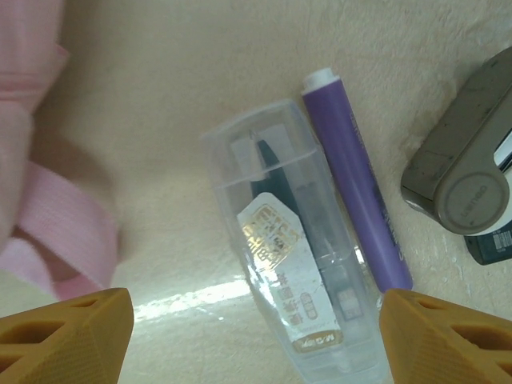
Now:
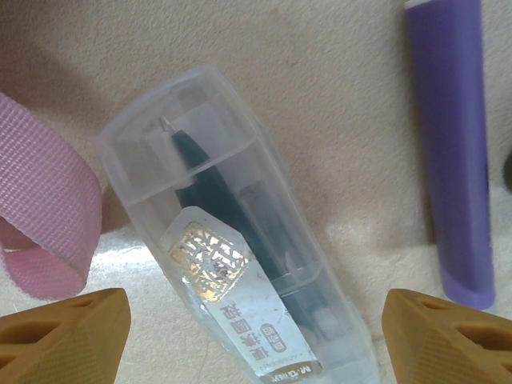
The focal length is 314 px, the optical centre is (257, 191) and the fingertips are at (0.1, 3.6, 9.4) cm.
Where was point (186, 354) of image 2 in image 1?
[187, 361]
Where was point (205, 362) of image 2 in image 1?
[203, 367]
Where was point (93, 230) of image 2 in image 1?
[110, 258]
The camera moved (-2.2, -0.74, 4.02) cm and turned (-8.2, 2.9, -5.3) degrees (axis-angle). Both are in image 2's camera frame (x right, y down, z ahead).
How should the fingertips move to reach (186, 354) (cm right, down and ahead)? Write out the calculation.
Same point in image 1: (187, 361)
Lens distortion: small
With the camera's turn undone = (187, 361) rotated by (8.2, -2.9, 5.3) degrees = (162, 301)
Parallax in y = 301 − 354 = -53 px
Pixels from centre = 301 − 191 = 110 px
Depth = (focal length × move down − pixels from centre × move ahead) ÷ parallax = (314 × (-0.74) − 110 × 4.02) ÷ (-53) = (-232.36 − 442.2) ÷ (-53) = -674.56 ÷ (-53) = 12.7 cm
Right of the camera = (x − centre x) × depth ÷ focal length = (186 − 257) × 12.7 ÷ 314 = -2.9 cm
Down from the camera = (y − centre y) × depth ÷ focal length = (354 − 191) × 12.7 ÷ 314 = 6.6 cm
Offset = (right, down, depth) − fingertips = (-2.9, 6.6, 12.7) − (0.1, 3.6, 9.4) = (-3.0, 3.0, 3.3) cm
Between the fingers? no
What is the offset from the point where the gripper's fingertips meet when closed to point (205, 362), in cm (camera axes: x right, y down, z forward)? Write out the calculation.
Same point in image 1: (203, 367)
Lens distortion: small
With the camera's turn undone = (203, 367) rotated by (8.2, -2.9, 5.3) degrees = (177, 308)
Parallax in y = 308 − 362 = -54 px
Pixels from centre = 308 − 191 = 117 px
Depth = (focal length × move down − pixels from centre × move ahead) ÷ parallax = (314 × (-0.74) − 117 × 4.02) ÷ (-54) = (-232.36 − 470.34) ÷ (-54) = -702.7 ÷ (-54) = 13.0 cm
Right of the camera = (x − centre x) × depth ÷ focal length = (205 − 257) × 13.0 ÷ 314 = -2.2 cm
Down from the camera = (y − centre y) × depth ÷ focal length = (362 − 191) × 13.0 ÷ 314 = 7.1 cm
Offset = (right, down, depth) − fingertips = (-2.2, 7.1, 13.0) − (0.1, 3.6, 9.4) = (-2.3, 3.5, 3.6) cm
Between the fingers? no
